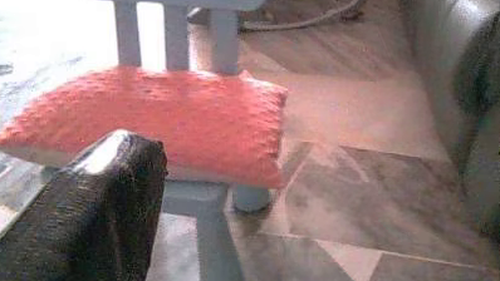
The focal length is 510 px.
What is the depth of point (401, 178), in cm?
120.5
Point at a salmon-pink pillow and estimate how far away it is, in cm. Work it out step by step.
Location: (215, 122)
Opposite edges: (24, 110), (280, 133)
Size in pixels = sqrt((280 - 24)^2 + (133 - 110)^2) = 257 px
Physical size ≈ 39.6 cm
Depth = focal length * physical size / size in pixels = 510 * 39.6 / 257 = 78.6 cm
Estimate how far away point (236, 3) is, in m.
0.870
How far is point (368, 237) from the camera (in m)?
1.061
